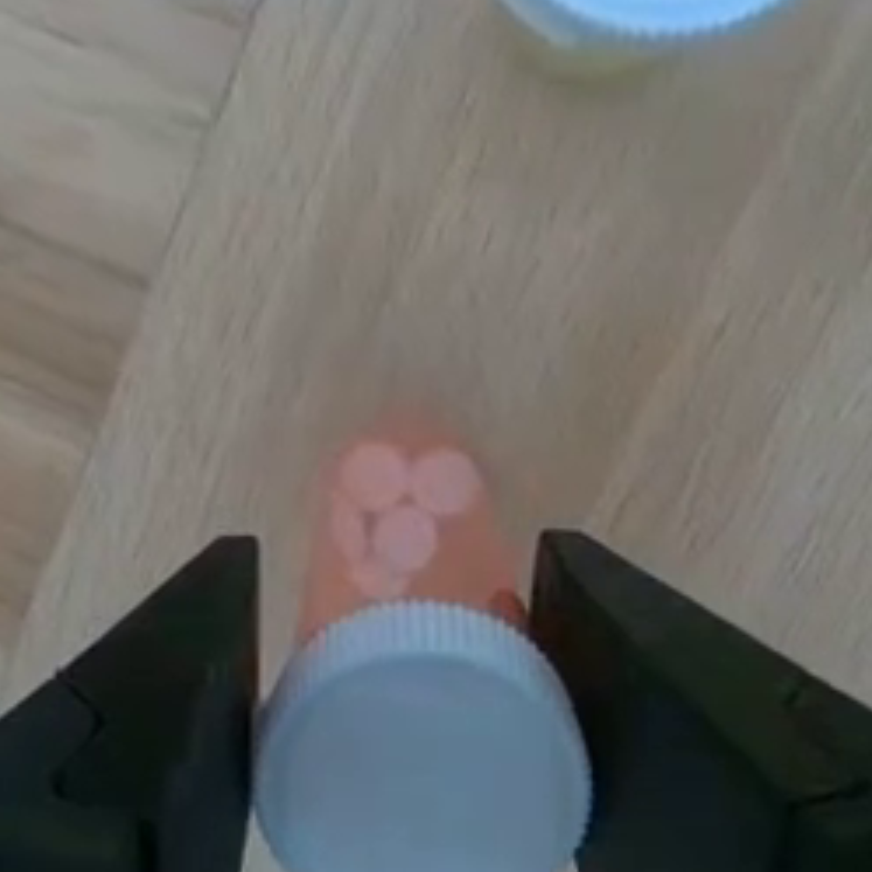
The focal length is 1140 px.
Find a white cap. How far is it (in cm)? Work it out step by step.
Location: (421, 768)
Edge pixels: (257, 766), (586, 766)
Size in the image = 586 - 257 = 329 px
Physical size ~ 2.4 cm
Distance from the camera = focal length * physical size / size in the image = 1140 * 2.4 / 329 = 8.3 cm
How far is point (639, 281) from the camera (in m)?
0.137
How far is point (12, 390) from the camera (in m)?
0.204
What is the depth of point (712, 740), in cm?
6.7
